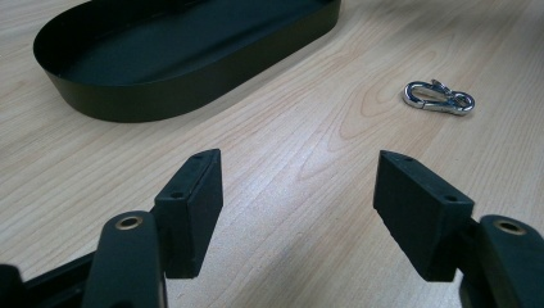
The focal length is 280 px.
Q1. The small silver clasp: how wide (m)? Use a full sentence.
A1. From the image, the width of the small silver clasp is estimated at 0.021m.

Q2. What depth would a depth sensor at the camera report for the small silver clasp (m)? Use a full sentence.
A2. The distance from the camera to the small silver clasp is 0.198m.

